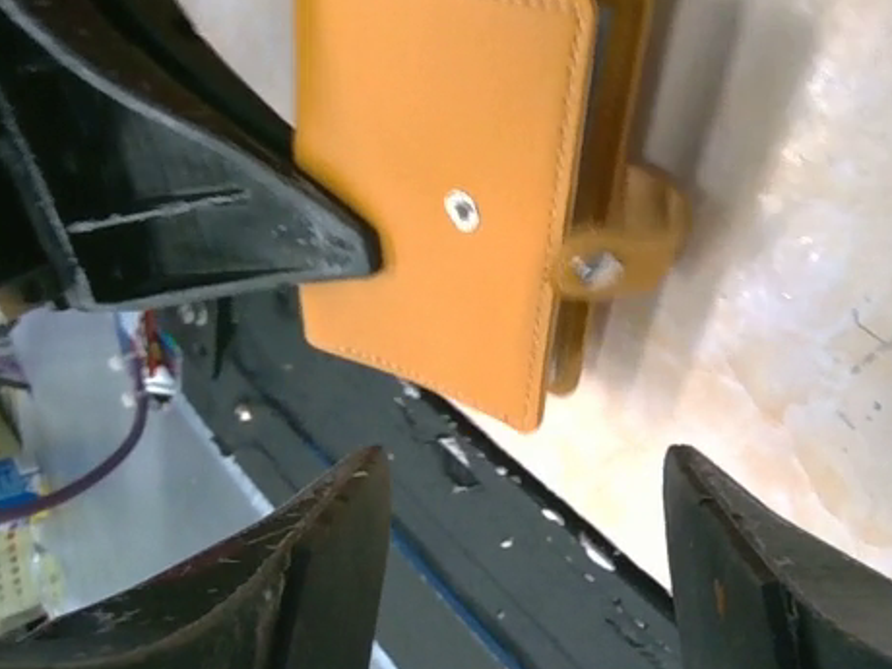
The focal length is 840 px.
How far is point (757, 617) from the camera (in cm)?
8.5
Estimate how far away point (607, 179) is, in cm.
17.6
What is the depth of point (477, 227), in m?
0.181
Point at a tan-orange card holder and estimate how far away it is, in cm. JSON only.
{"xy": [472, 45], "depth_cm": 16.0}
